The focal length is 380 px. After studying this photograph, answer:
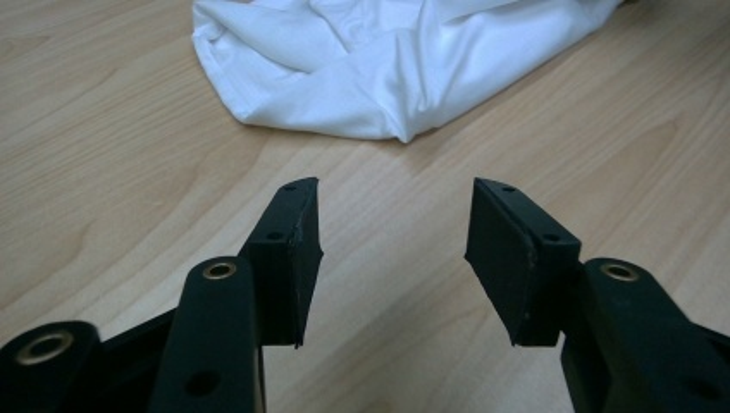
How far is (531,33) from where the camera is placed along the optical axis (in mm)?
204

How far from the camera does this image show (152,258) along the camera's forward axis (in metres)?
0.15

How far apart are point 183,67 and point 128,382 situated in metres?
0.20

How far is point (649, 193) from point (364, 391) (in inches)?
5.76

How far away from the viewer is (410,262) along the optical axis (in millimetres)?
145

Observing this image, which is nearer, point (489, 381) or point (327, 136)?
point (489, 381)

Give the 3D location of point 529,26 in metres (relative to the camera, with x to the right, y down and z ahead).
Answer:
(0.091, -0.100, 0.205)

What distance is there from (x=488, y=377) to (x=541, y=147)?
0.11m

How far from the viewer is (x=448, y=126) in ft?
0.61

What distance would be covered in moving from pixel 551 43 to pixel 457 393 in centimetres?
19.0

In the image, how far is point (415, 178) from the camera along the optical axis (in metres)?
0.17

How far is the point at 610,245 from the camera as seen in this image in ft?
0.48

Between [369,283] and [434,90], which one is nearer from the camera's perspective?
[369,283]

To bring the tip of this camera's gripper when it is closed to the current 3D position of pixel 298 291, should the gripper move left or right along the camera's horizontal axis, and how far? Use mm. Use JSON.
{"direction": "left", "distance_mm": 25}

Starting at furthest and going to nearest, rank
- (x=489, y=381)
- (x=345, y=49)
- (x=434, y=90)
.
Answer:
(x=345, y=49), (x=434, y=90), (x=489, y=381)

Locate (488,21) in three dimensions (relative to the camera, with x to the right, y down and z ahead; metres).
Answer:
(0.067, -0.101, 0.202)

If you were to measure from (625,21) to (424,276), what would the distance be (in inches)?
8.61

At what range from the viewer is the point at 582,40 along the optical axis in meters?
0.22

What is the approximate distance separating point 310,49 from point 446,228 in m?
0.13

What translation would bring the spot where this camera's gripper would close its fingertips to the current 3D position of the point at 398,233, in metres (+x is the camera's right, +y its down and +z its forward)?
(0.004, 0.009, 0.041)

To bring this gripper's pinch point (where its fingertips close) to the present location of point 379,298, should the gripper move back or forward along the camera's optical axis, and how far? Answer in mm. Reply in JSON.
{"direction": "forward", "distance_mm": 26}

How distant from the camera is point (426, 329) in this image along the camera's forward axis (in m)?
0.13

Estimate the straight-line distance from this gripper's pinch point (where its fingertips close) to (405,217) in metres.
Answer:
0.04

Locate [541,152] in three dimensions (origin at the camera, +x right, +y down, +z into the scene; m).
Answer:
(0.082, -0.026, 0.174)

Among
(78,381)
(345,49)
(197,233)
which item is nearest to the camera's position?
(78,381)

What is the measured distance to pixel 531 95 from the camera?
0.20 m

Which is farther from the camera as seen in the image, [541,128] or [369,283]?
[541,128]
